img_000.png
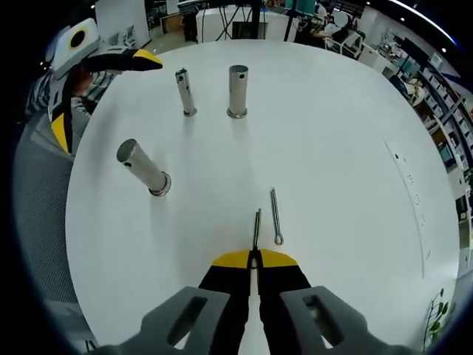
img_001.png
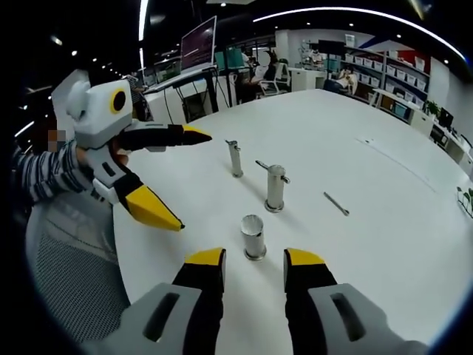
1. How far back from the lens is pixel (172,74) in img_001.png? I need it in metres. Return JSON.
{"estimate_m": 2.132}
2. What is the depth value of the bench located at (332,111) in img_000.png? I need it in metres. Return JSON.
{"estimate_m": 0.208}
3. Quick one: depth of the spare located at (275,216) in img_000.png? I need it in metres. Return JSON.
{"estimate_m": 0.138}
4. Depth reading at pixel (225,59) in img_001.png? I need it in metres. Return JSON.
{"estimate_m": 1.357}
